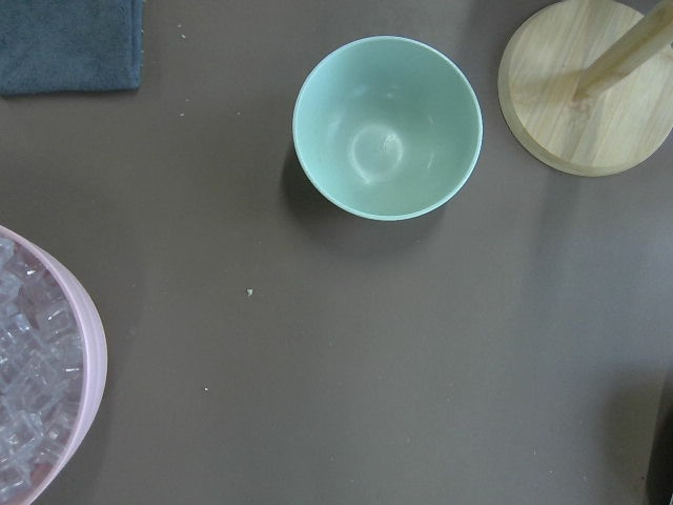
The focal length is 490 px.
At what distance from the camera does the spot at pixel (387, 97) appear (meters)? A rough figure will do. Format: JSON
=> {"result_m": 0.38}
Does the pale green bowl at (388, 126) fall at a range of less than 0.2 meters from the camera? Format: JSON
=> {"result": false}
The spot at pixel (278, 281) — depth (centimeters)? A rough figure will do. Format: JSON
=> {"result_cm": 39}
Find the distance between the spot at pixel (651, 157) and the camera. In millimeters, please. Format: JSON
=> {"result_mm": 404}
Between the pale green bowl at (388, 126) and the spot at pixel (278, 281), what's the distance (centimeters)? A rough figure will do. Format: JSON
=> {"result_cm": 15}
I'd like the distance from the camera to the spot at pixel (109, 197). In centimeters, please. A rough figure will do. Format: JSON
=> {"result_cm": 39}
